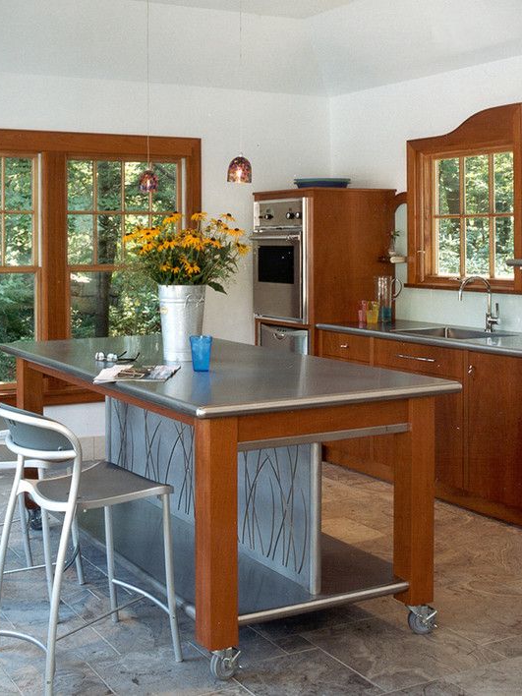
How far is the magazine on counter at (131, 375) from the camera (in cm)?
410.5
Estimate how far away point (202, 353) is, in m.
4.25
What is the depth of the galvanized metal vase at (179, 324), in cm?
455.5
